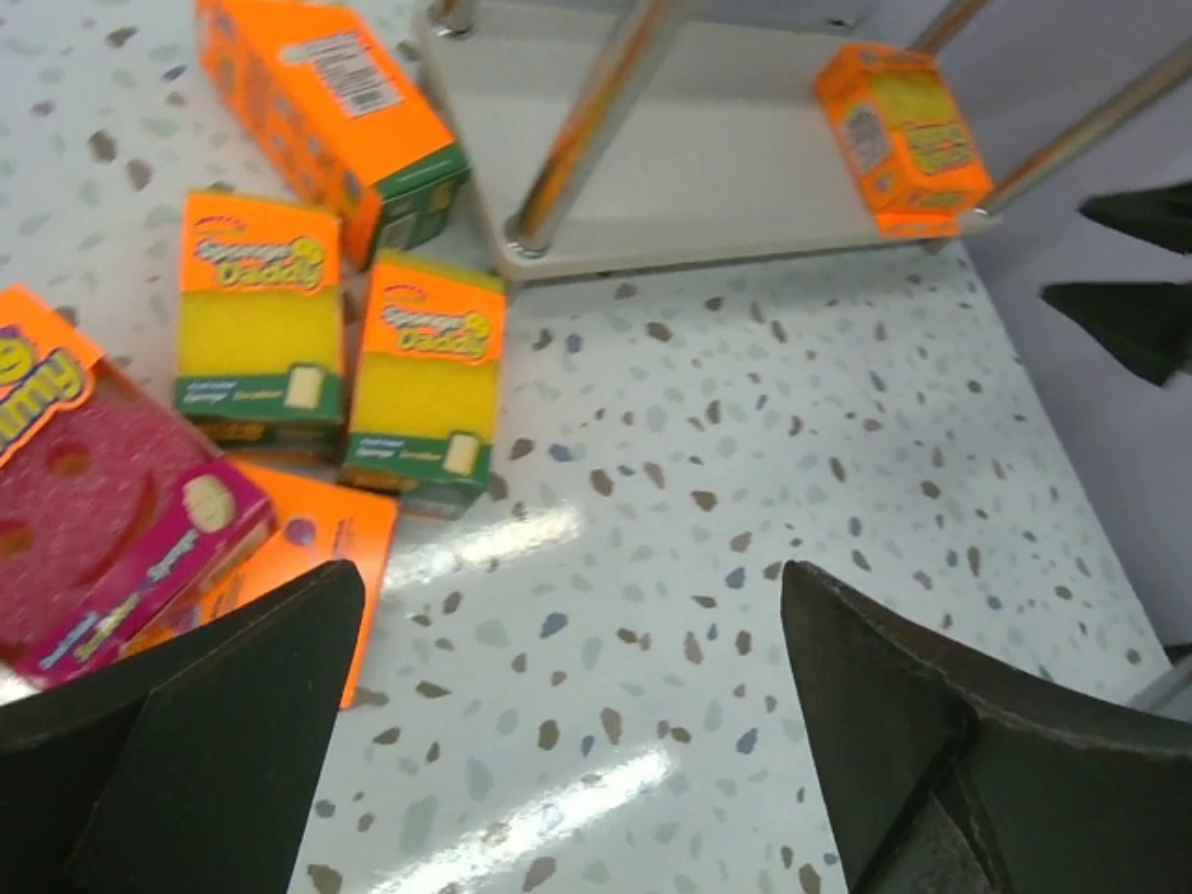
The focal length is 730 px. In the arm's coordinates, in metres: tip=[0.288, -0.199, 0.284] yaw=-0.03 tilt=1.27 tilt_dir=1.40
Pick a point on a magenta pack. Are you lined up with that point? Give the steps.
Magenta pack: pixel (112, 522)
Going straight down, the gripper lands at: (381, 685)
Offset right in the picture ~ -0.119 m
Offset up in the picture ~ 0.048 m
Picture right, in the arm's axes = (cos(yaw), sin(yaw)) = (cos(-0.03), sin(-0.03)) = (1.000, -0.030)
Picture up, in the arm's axes = (-sin(yaw), cos(yaw)) = (0.030, 1.000)
Move = offset right * picture right + offset up * picture up = -0.119 * (1.000, -0.030) + 0.048 * (0.030, 1.000) = (-0.118, 0.052) m
Target = tip + move = (0.288, -0.199) + (-0.118, 0.052) = (0.170, -0.147) m
Length of the move = sqrt((-0.118)**2 + 0.052**2) = 0.129 m
Lined up (within 0.02 m)? 0.129 >= 0.02, so no
